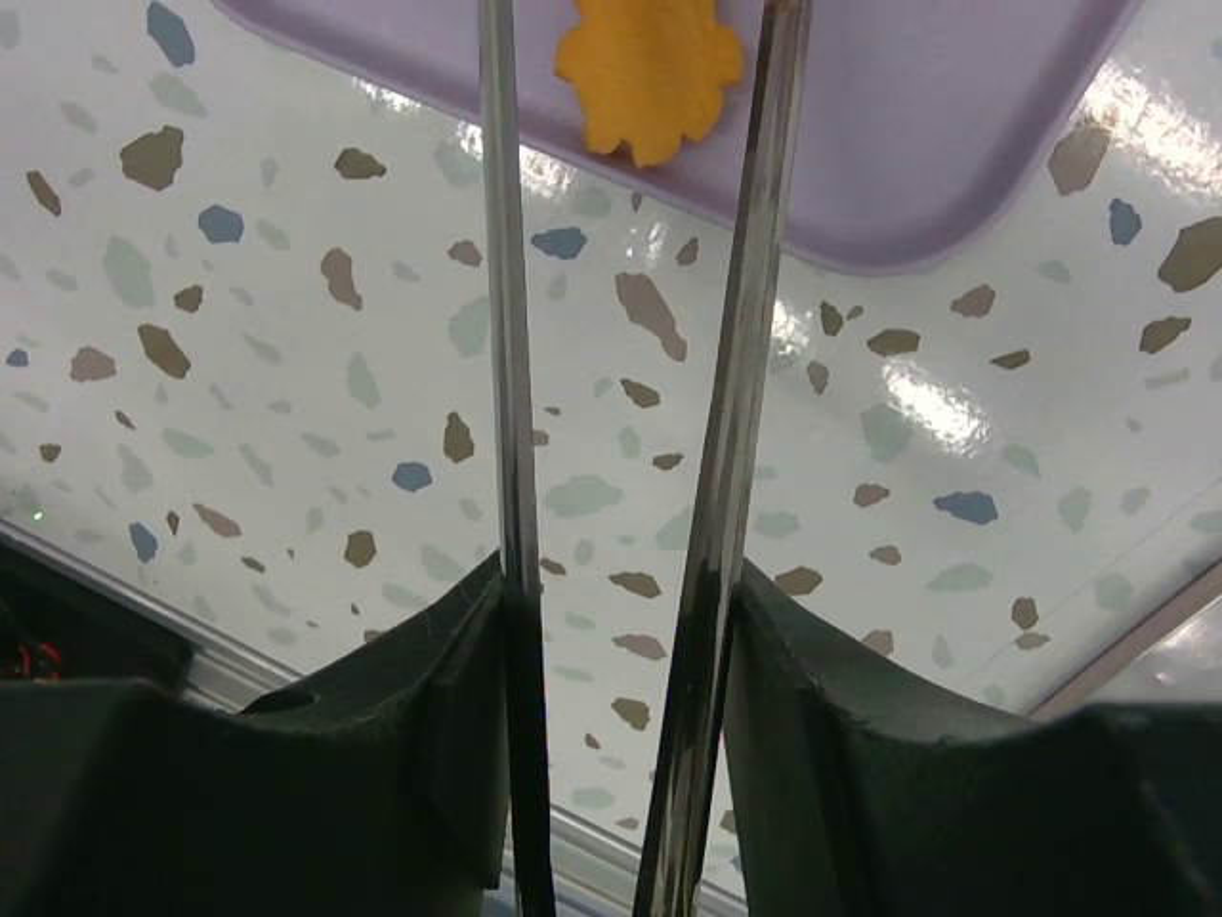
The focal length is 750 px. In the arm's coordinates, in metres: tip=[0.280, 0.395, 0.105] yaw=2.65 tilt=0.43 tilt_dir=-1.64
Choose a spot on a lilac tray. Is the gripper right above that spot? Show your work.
Lilac tray: pixel (940, 100)
Where the gripper would land: (679, 388)
Offset right in the picture ≈ 0.061 m
Offset up in the picture ≈ 0.080 m
Picture right, in the arm's axes = (cos(yaw), sin(yaw)) = (cos(2.65), sin(2.65)) = (-0.882, 0.472)
Picture up, in the arm's axes = (-sin(yaw), cos(yaw)) = (-0.472, -0.882)
Move = offset right · picture right + offset up · picture up = 0.061 · (-0.882, 0.472) + 0.080 · (-0.472, -0.882) = (-0.092, -0.042) m
Target = tip + move = (0.280, 0.395) + (-0.092, -0.042) = (0.188, 0.353) m
Distance to move = √((-0.092)² + (-0.042)²) = 0.101 m
Lined up (within 0.02 m)? 0.101 ≥ 0.02, so no
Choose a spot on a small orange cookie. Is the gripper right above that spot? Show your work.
Small orange cookie: pixel (646, 65)
Where the gripper would land: (679, 388)
Offset right in the picture ≈ -0.007 m
Offset up in the picture ≈ 0.088 m
Picture right, in the arm's axes = (cos(yaw), sin(yaw)) = (cos(2.65), sin(2.65)) = (-0.882, 0.472)
Picture up, in the arm's axes = (-sin(yaw), cos(yaw)) = (-0.472, -0.882)
Move = offset right · picture right + offset up · picture up = -0.007 · (-0.882, 0.472) + 0.088 · (-0.472, -0.882) = (-0.035, -0.081) m
Target = tip + move = (0.280, 0.395) + (-0.035, -0.081) = (0.245, 0.314) m
Distance to move = √((-0.035)² + (-0.081)²) = 0.088 m
Lined up (within 0.02 m)? 0.088 ≥ 0.02, so no
